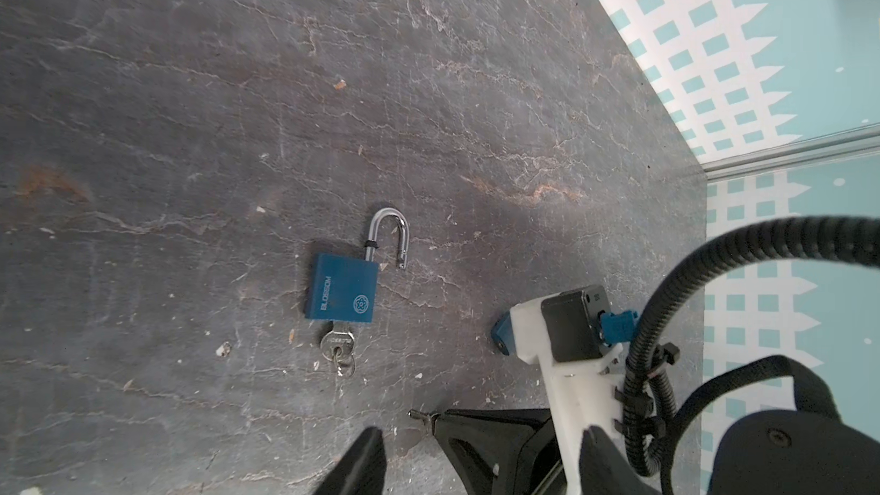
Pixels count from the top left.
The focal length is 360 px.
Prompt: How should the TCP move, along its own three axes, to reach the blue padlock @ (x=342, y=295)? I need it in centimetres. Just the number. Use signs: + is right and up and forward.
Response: [-8, -3, 11]

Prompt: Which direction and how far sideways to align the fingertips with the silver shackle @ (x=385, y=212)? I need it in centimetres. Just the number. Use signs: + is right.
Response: -6

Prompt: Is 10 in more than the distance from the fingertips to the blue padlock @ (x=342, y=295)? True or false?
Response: True

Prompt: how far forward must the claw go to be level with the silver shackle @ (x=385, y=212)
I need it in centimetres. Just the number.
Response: 16

